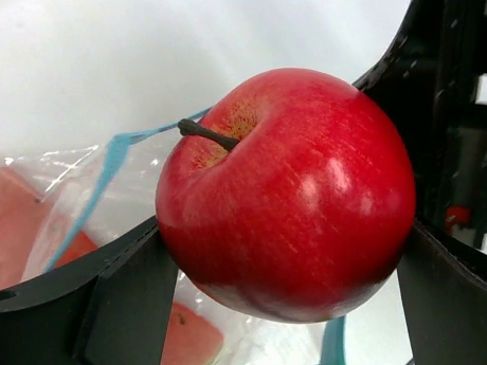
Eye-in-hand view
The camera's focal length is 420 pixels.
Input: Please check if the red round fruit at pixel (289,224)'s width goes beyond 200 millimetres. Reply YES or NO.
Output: NO
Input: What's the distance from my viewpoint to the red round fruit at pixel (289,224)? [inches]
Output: Maybe 3.8 inches.
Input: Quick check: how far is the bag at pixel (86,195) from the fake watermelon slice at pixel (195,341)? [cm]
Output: Roughly 10.1 centimetres.
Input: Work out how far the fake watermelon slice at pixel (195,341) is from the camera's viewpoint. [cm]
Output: Approximately 22.8 centimetres.
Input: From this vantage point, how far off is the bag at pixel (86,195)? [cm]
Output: About 22.9 centimetres from the camera.
